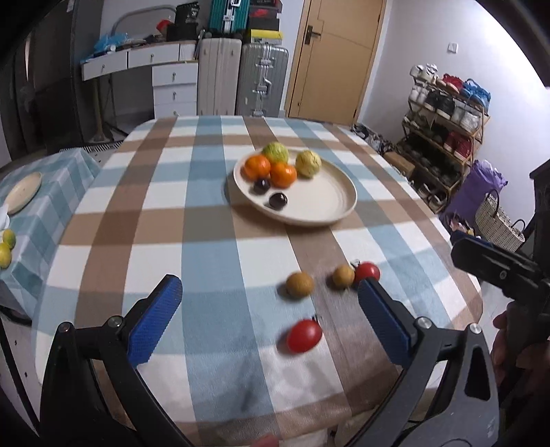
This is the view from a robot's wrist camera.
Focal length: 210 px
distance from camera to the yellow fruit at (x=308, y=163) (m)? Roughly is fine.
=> The yellow fruit at (x=308, y=163) sits about 0.41 metres away.
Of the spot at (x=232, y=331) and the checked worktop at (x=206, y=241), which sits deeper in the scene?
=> The more distant is the checked worktop at (x=206, y=241).
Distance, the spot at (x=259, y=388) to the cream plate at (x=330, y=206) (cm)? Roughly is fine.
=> That's roughly 32 centimetres.
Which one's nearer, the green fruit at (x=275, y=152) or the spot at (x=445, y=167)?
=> The closer one is the green fruit at (x=275, y=152).
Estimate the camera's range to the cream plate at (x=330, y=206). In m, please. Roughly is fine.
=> Estimated at 0.38 metres.
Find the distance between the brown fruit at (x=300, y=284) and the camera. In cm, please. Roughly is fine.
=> Maybe 23 centimetres.
